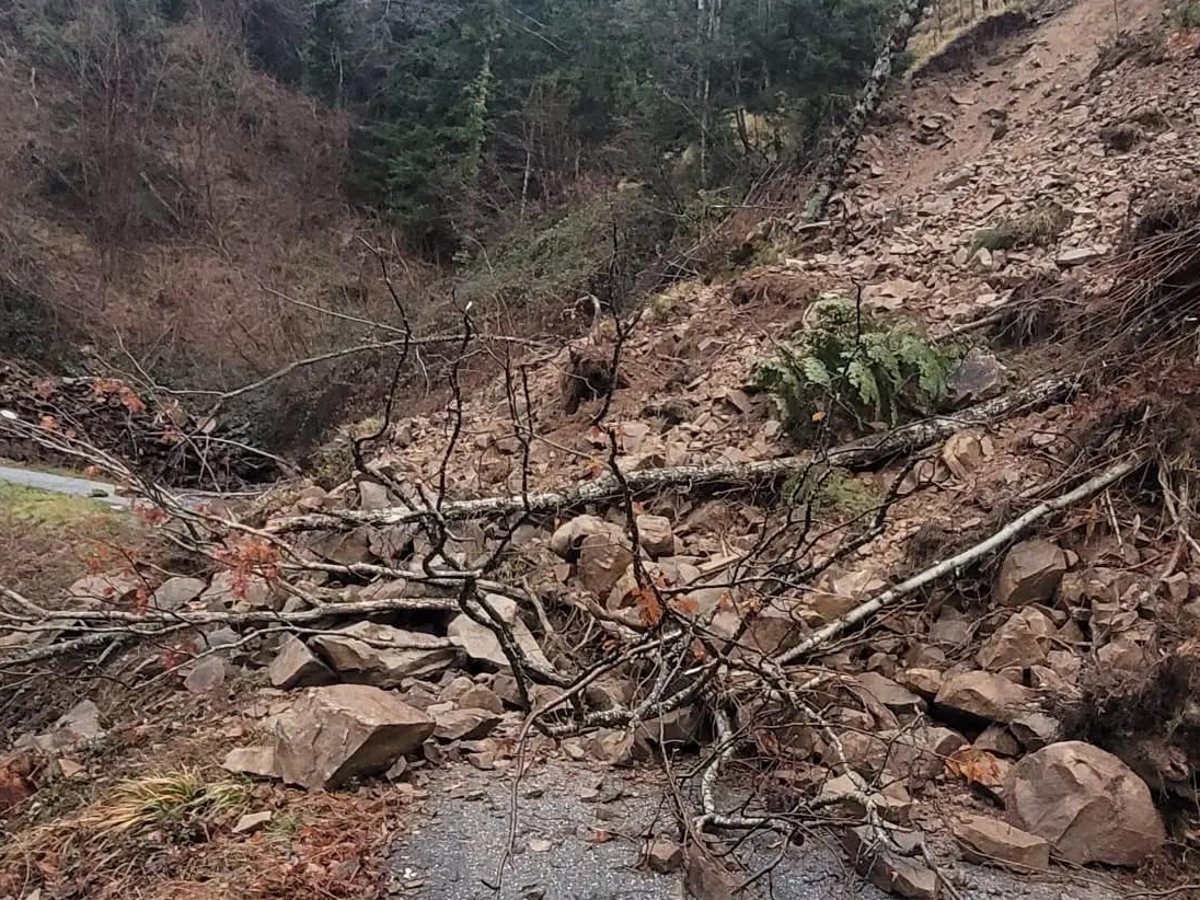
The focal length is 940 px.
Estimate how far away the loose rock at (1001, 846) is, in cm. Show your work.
Endpoints: (952, 829), (1050, 857)
Physical span ≈ 32.4 cm
Span in the image = √((1050 − 952)² + (857 − 829)²) = 102 px
Distance = focal length × physical span ÷ span in the image = 940 × 32.4 ÷ 102 = 298.6 cm
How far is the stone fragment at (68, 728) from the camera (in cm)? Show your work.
Endpoints: (22, 747), (90, 700)
Physical span ≈ 35.0 cm
Span in the image = √((90 − 22)² + (747 − 700)²) = 83 px
Distance = focal length × physical span ÷ span in the image = 940 × 35.0 ÷ 83 = 396.4 cm
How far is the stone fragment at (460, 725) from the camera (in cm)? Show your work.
Endpoints: (431, 718), (501, 718)
Physical span ≈ 27.8 cm
Span in the image = 501 − 431 = 70 px
Distance = focal length × physical span ÷ span in the image = 940 × 27.8 ÷ 70 = 373.3 cm
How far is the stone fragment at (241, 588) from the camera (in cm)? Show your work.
Endpoints: (199, 596), (275, 599)
Physical span ≈ 38.2 cm
Span in the image = √((275 − 199)² + (599 − 596)²) = 76 px
Distance = focal length × physical span ÷ span in the image = 940 × 38.2 ÷ 76 = 472.5 cm
